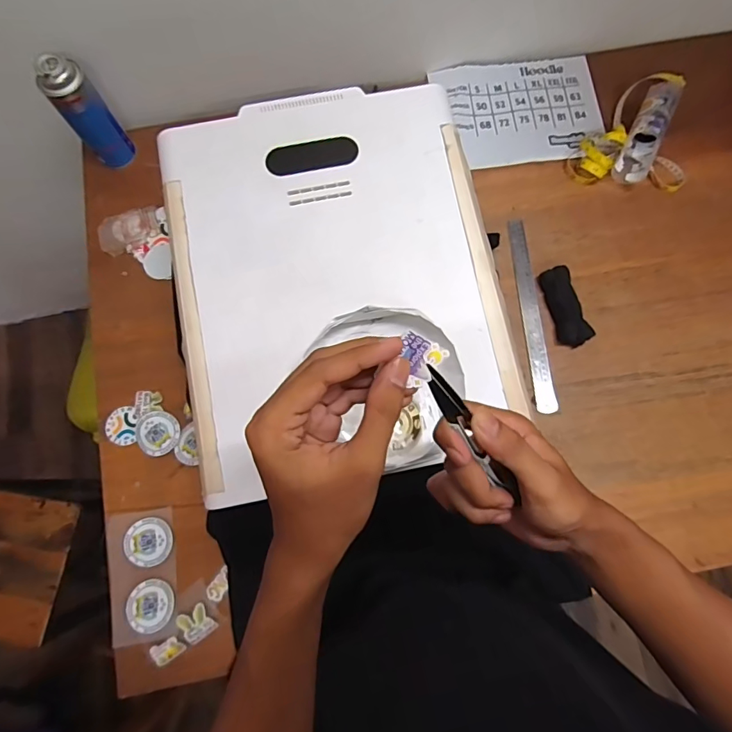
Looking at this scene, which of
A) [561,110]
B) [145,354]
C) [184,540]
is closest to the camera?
[184,540]

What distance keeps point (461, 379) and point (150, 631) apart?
1.799 ft

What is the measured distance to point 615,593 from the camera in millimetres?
331

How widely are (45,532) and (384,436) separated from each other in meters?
0.978

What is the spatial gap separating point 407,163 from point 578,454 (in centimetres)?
50.0

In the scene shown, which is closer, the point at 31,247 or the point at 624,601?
the point at 624,601

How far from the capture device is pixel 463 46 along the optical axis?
1130 mm

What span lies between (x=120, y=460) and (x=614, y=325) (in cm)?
81.2

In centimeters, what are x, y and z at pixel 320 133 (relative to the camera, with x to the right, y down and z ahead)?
(-6.2, -31.3, 61.8)

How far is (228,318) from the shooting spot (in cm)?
57.2

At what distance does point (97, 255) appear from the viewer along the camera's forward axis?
0.772 metres

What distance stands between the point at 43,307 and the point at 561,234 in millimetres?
1643

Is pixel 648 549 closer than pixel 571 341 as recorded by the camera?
Yes

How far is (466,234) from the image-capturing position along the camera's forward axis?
1.937ft

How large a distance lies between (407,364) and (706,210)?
2.733 feet

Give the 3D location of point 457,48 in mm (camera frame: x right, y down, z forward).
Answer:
(228, -786, 1136)

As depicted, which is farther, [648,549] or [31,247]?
[31,247]

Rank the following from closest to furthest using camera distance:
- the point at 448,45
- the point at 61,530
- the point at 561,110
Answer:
the point at 561,110
the point at 61,530
the point at 448,45

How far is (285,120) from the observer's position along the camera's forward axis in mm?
624

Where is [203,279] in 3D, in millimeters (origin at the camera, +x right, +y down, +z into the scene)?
(-204, -108, 577)

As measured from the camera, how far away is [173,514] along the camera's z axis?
0.681 metres

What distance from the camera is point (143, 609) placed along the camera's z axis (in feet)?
2.110

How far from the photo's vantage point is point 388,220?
0.594 metres
